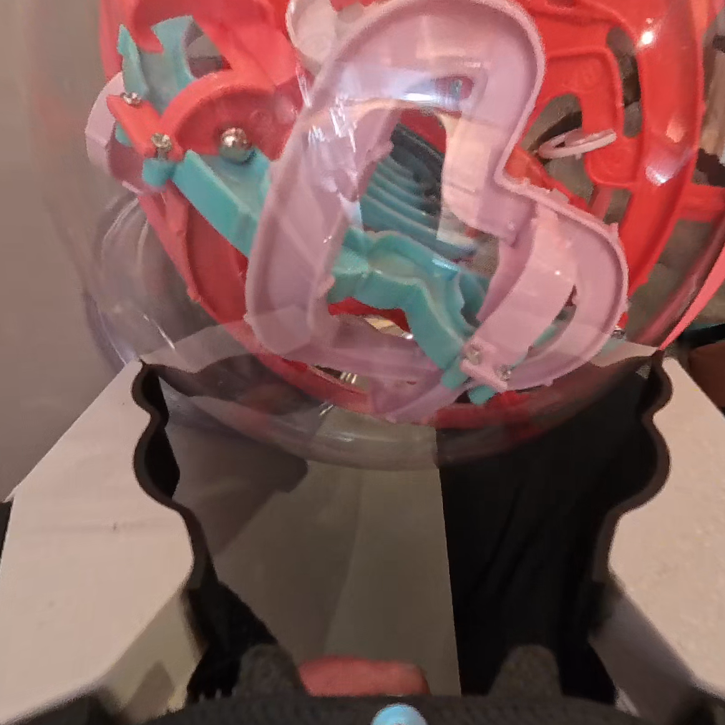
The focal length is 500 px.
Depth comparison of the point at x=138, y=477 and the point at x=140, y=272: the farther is the point at x=140, y=272.
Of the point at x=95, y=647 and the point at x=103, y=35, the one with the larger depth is the point at x=103, y=35.
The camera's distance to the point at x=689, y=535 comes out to 7.0 cm.
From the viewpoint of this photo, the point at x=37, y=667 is 6.0 cm away.
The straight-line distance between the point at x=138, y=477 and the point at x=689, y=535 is 8.9 cm.
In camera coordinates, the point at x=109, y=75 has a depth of 9.4 cm.
